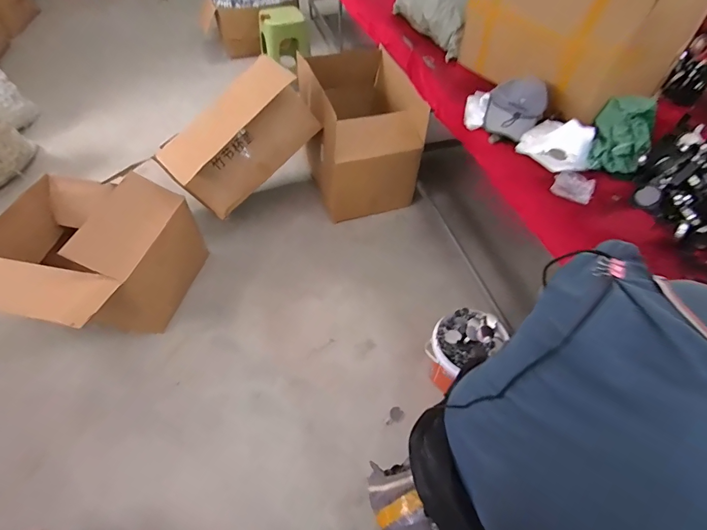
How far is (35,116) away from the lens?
2176 mm

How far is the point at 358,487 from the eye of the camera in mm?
1283

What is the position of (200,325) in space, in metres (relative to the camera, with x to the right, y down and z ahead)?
(-0.634, 0.251, 1.576)

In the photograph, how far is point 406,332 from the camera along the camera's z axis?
1.549 meters

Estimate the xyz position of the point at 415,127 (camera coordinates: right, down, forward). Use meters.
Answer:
(0.284, -0.633, 1.755)

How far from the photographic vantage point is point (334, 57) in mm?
1923

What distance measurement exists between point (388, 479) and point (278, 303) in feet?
2.943

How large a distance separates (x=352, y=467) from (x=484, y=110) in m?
1.298

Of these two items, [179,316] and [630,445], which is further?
[179,316]

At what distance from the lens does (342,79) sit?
6.478 ft

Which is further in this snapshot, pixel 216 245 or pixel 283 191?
pixel 283 191

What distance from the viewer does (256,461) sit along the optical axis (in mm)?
1401

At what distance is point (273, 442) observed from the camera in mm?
1419

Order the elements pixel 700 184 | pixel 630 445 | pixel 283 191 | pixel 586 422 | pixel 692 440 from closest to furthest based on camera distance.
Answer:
pixel 692 440 < pixel 630 445 < pixel 586 422 < pixel 700 184 < pixel 283 191

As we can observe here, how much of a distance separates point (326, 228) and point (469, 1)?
106.5 centimetres

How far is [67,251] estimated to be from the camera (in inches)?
47.91

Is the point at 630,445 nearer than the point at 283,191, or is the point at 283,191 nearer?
the point at 630,445

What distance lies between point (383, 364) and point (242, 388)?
56.8 cm

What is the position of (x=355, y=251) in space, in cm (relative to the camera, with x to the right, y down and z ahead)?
(0.8, -6.2, 176.6)

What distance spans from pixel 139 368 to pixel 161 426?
0.786ft

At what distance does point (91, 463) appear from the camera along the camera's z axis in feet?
4.609

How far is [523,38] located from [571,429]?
4.461ft

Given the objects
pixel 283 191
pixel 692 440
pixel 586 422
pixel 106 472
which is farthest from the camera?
pixel 283 191
